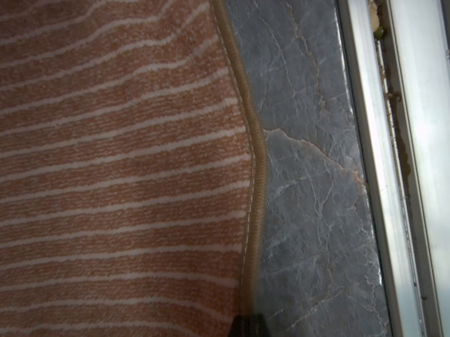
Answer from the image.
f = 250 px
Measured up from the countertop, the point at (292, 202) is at 0 cm.
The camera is 13 cm above the countertop.
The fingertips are 4 cm off the countertop.
